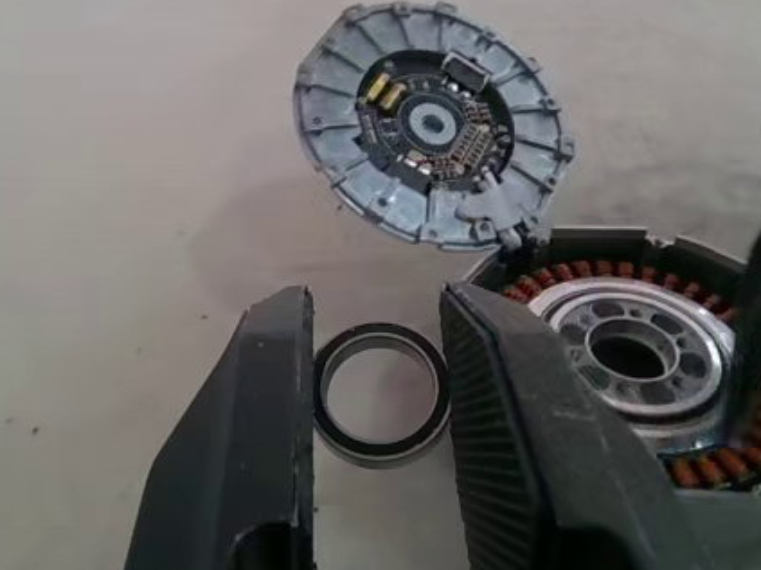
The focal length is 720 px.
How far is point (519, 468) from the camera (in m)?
0.063
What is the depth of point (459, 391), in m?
0.085
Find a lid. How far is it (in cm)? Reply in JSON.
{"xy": [432, 128], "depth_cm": 18.6}
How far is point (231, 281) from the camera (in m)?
0.243
